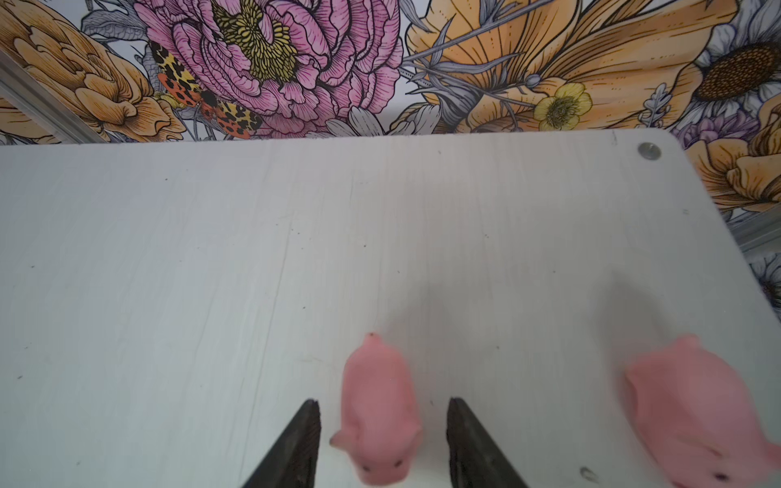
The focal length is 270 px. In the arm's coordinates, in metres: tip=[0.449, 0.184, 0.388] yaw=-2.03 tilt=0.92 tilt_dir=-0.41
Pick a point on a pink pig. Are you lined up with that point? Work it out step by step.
Pink pig: pixel (378, 436)
Where the gripper would land if lowered vertically: (380, 414)
Error right in the picture ≈ 0.000 m
Error up in the picture ≈ -0.006 m
Picture right, in the arm's axes = (cos(yaw), sin(yaw)) = (cos(-2.03), sin(-2.03)) = (-0.443, -0.896)
Picture up, in the arm's axes = (-sin(yaw), cos(yaw)) = (0.896, -0.443)
Move = error right × picture right + error up × picture up = 0.000 × (-0.443, -0.896) + (-0.006) × (0.896, -0.443) = (-0.005, 0.003) m
Goal = tip + move = (0.449, 0.184) + (-0.005, 0.003) = (0.444, 0.187) m
Length of the move = √((-0.005)² + 0.003²) = 0.006 m
Lined up (within 0.02 m)? 0.006 < 0.02, so yes
